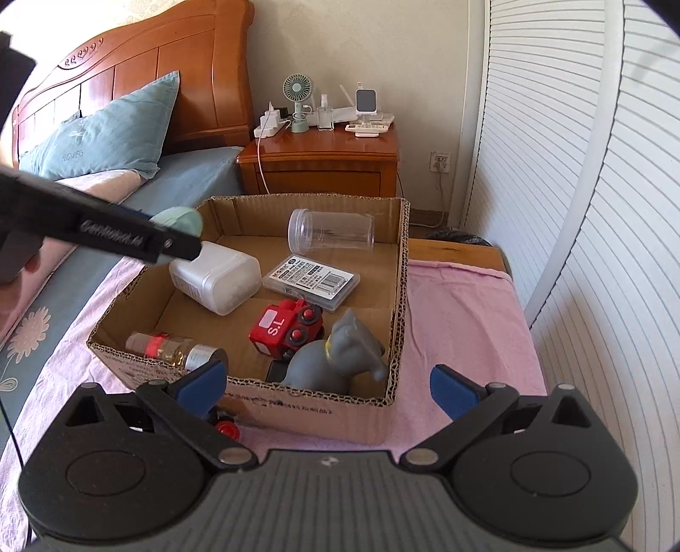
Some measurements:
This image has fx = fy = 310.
Query: checking depth order, pixel <185, 349> or pixel <419, 199> nearer the camera? Use a full sentence.
Result: In this photo, of pixel <185, 349> and pixel <419, 199>, the one closer to the camera is pixel <185, 349>.
Query: checking depth order, pixel <223, 418> or pixel <422, 292> nearer the camera? Use a full sentence.
Result: In this photo, of pixel <223, 418> and pixel <422, 292>, the one closer to the camera is pixel <223, 418>.
Query: checking depth order, pixel <341, 348> or pixel <405, 156> nearer the camera? Use a full sentence.
Result: In this photo, of pixel <341, 348> and pixel <405, 156>, the one closer to the camera is pixel <341, 348>.
Query: Please report the distance between the lens and pixel <528, 88>. A rough figure will do. Use a full sentence.
Result: The distance from the camera to pixel <528, 88> is 56cm.
